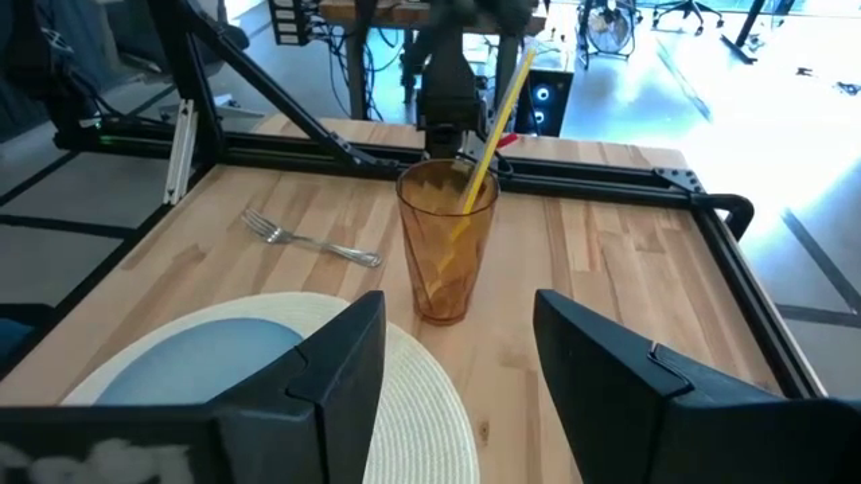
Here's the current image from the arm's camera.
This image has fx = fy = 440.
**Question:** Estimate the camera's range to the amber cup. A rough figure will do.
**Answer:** Approximately 14 in

